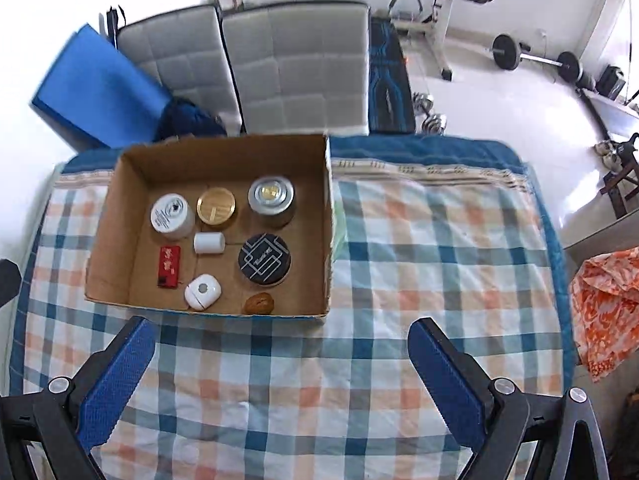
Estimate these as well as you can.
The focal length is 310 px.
Which way, right or left, should you tell someone standing behind the camera and facing the same way to turn so the shallow cardboard box at pixel [119, 192] is straight ahead?
Answer:
left
If a crop mistakenly cut the red flat box at pixel [169, 265] out of the photo, which half was removed, left or right?
Answer:
left
